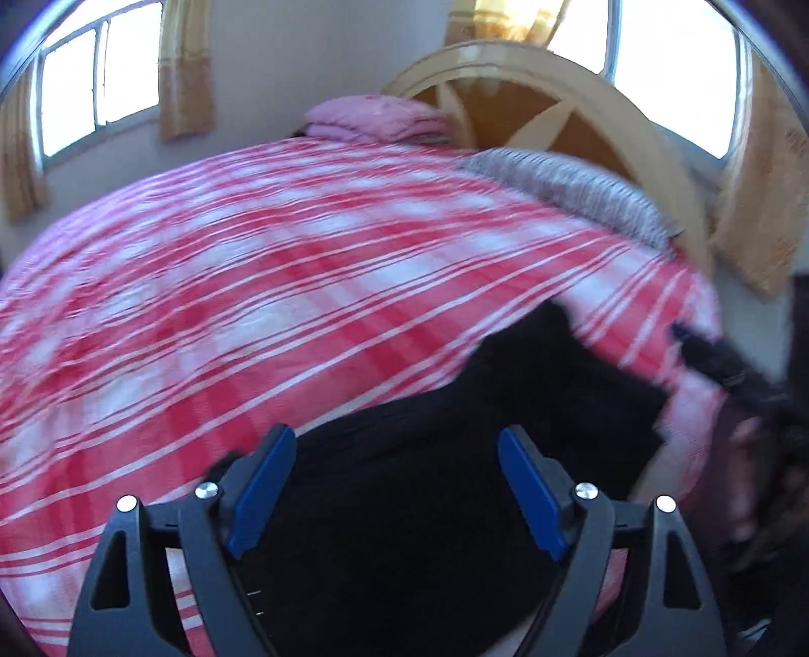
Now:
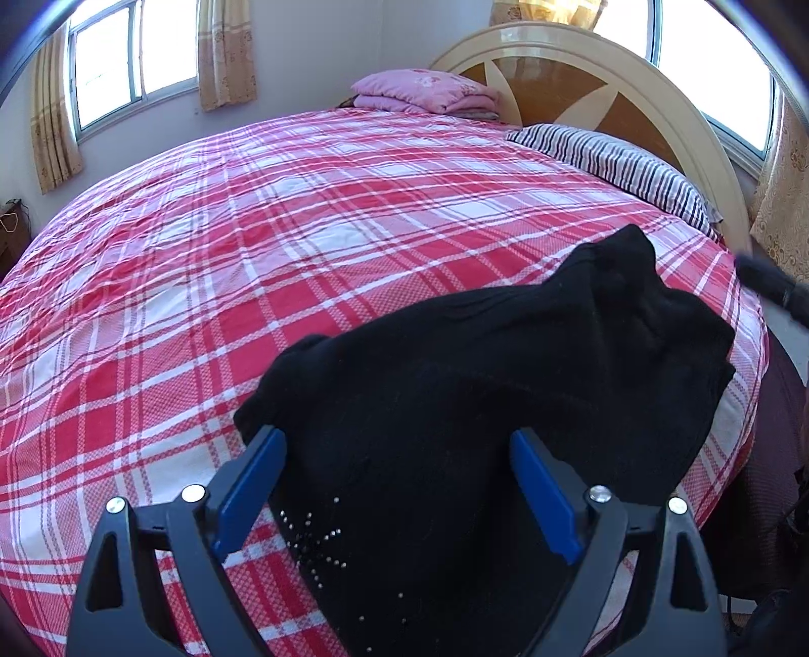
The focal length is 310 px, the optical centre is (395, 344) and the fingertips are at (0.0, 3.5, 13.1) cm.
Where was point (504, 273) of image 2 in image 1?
[420, 356]
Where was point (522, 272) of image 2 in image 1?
[438, 353]
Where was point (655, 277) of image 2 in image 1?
[574, 357]
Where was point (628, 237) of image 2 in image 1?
[539, 319]
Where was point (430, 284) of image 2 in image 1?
[344, 379]
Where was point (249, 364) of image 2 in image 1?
[192, 463]
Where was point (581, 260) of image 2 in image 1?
[481, 361]
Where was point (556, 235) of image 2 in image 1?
[482, 299]
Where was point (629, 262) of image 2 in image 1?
[531, 354]
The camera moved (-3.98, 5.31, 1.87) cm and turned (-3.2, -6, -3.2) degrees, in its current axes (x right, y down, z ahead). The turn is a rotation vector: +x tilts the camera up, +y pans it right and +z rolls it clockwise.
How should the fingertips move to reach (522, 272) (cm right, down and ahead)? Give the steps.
Match in image 1: (438, 353)
Lens distortion: too large to triangulate
Depth by eye ≈ 22.8 cm
Right of the camera ≈ 10.2 cm
Down from the camera ≈ -5.8 cm
Offset = (right, down, depth) − fingertips = (10.2, -5.8, 22.8) − (0.0, 3.5, 13.1) = (10.2, -9.3, 9.7) cm
Would closing now pinch that exact spot? no
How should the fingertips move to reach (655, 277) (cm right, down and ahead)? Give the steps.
Match in image 1: (574, 357)
Lens distortion: too large to triangulate
Depth by eye ≈ 15.7 cm
Right of the camera ≈ 18.4 cm
Down from the camera ≈ -4.8 cm
Offset = (right, down, depth) − fingertips = (18.4, -4.8, 15.7) − (0.0, 3.5, 13.1) = (18.4, -8.3, 2.6) cm
Would closing now pinch that exact spot? no
